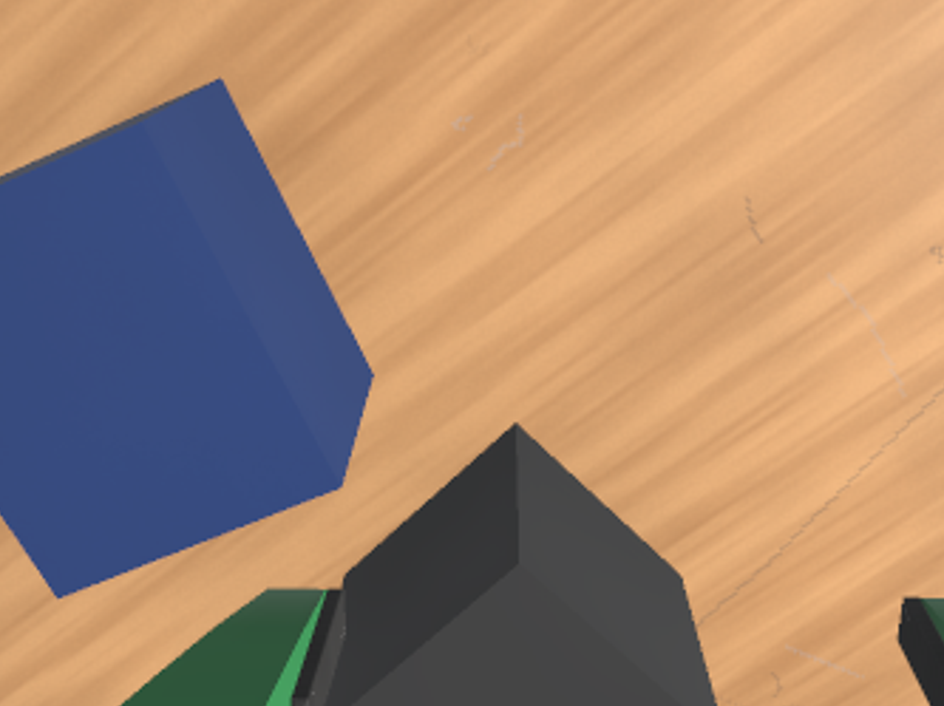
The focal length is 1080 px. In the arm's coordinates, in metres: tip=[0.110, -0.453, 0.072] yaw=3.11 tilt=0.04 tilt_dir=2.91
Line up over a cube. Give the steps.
Cube: at (517, 667)
Going straight down, the gripper lands at: (586, 408)
Error right in the picture ≈ -0.012 m
Error up in the picture ≈ -0.020 m
Picture right, in the arm's axes = (cos(yaw), sin(yaw)) = (cos(3.11), sin(3.11)) = (-1.000, 0.032)
Picture up, in the arm's axes = (-sin(yaw), cos(yaw)) = (-0.032, -1.000)
Move = error right × picture right + error up × picture up = -0.012 × (-1.000, 0.032) + (-0.020) × (-0.032, -1.000) = (0.013, 0.020) m
Goal = tip + move = (0.110, -0.453) + (0.013, 0.020) = (0.123, -0.433) m
Length of the move = √(0.013² + 0.020²) = 0.024 m
Lined up to begin with (within 0.02 m)? 0.024 ≥ 0.02, so no
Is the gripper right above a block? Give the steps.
Block: at (123, 341)
Going straight down, the gripper lands at: (586, 408)
Error right in the picture ≈ -0.065 m
Error up in the picture ≈ 0.029 m
Picture right, in the arm's axes = (cos(yaw), sin(yaw)) = (cos(3.11), sin(3.11)) = (-1.000, 0.032)
Picture up, in the arm's axes = (-sin(yaw), cos(yaw)) = (-0.032, -1.000)
Move = error right × picture right + error up × picture up = -0.065 × (-1.000, 0.032) + 0.029 × (-0.032, -1.000) = (0.064, -0.031) m
Goal = tip + move = (0.110, -0.453) + (0.064, -0.031) = (0.174, -0.484) m
Length of the move = √(0.064² + (-0.031)²) = 0.071 m
Lined up (within 0.02 m)? 0.071 ≥ 0.02, so no
